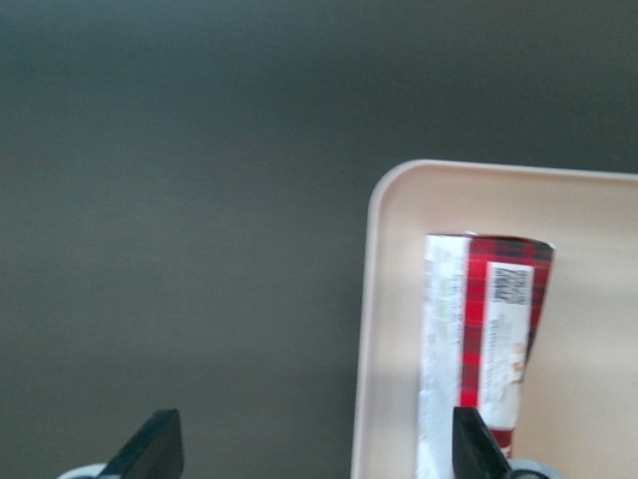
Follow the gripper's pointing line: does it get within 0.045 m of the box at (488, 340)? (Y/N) N
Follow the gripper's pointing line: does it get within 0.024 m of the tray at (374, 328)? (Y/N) N
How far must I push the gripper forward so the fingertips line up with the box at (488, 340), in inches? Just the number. 2.4
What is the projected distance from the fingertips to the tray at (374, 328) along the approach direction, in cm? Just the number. 14.6
